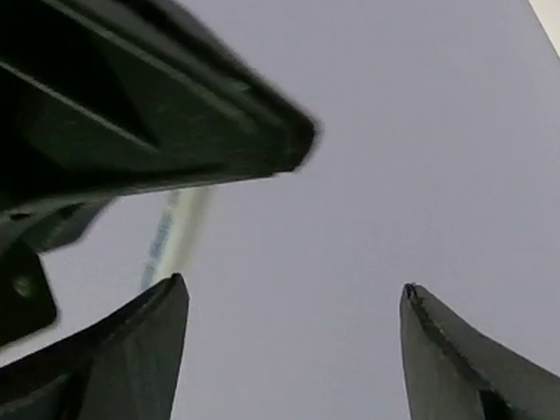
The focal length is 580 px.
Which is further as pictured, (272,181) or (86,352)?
(272,181)

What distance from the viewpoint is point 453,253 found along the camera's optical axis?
2.076ft

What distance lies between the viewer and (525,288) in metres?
0.607

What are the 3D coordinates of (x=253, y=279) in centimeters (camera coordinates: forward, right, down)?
(68.8, -3.1, 8.3)

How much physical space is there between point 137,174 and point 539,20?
63.5cm

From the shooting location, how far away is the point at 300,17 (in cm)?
73.4

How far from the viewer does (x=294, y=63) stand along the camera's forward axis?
0.725 meters

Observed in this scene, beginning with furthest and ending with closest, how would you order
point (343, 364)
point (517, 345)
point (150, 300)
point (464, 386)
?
point (343, 364) → point (517, 345) → point (150, 300) → point (464, 386)

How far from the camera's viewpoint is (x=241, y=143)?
0.137 meters

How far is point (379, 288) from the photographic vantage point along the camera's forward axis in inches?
25.49

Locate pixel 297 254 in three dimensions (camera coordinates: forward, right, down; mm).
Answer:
(679, 21, 52)

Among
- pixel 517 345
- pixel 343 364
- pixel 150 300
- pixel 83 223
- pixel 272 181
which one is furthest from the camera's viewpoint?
pixel 272 181

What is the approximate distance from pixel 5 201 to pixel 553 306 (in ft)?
1.890

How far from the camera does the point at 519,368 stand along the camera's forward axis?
0.289ft

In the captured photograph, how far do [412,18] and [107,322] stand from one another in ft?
2.175

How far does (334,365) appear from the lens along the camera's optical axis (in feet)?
2.115

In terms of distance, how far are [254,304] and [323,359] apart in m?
0.102

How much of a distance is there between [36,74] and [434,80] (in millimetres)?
587

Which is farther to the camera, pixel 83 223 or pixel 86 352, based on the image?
pixel 83 223

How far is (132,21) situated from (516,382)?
0.380 feet

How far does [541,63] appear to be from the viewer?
64.5cm

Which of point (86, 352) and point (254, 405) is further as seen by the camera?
point (254, 405)

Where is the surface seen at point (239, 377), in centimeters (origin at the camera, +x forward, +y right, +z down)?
(67.0, -4.6, 19.4)
